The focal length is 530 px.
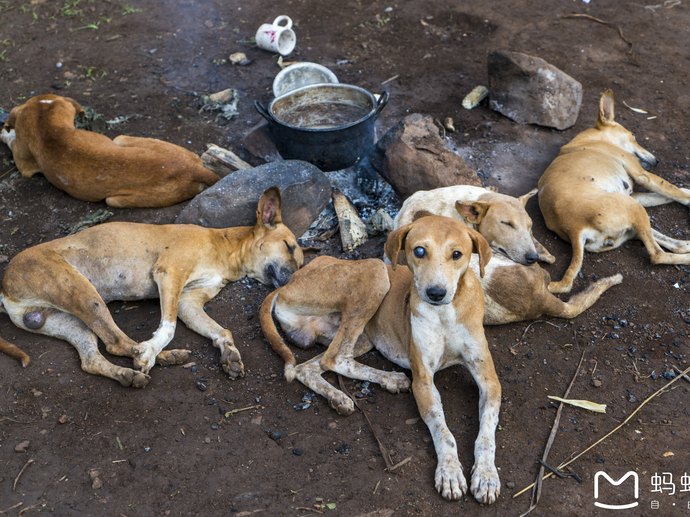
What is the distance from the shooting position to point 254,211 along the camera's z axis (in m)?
5.32

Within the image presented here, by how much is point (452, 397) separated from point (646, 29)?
7997 mm

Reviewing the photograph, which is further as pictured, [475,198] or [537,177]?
[537,177]

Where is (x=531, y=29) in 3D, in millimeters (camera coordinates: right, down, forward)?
(3113, -3815, 8710)

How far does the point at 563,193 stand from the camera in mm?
5113

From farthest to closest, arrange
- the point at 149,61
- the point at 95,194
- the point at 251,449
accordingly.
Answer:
the point at 149,61, the point at 95,194, the point at 251,449

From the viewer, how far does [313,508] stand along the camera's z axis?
10.3 ft

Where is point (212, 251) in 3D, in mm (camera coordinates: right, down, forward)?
(-1232, -67, 4892)

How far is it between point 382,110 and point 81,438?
5.36m

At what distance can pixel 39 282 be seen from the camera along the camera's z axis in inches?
164

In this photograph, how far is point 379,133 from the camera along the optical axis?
265 inches

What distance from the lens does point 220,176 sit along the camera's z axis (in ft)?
20.1

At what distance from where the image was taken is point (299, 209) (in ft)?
17.9

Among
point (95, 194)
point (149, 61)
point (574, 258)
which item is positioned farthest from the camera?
point (149, 61)

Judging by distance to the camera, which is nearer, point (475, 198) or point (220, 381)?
point (220, 381)

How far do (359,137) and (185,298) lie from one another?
2.48 m

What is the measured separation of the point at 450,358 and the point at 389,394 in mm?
532

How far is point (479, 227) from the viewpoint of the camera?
4672 mm

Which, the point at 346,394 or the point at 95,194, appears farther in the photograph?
the point at 95,194

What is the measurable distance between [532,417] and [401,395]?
928 mm

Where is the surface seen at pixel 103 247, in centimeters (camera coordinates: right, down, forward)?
(-209, -9, 458)

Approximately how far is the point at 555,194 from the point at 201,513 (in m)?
4.17

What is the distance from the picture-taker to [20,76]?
793 cm
